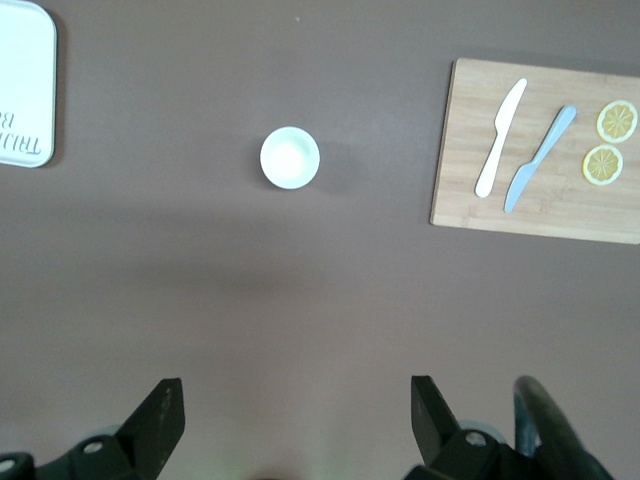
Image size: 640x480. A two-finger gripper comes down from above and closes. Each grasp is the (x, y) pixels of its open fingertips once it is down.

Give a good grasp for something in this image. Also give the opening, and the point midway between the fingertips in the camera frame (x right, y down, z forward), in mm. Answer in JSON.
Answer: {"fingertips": [[278, 189], [304, 128]], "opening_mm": 90, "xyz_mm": [-42, -113, 531]}

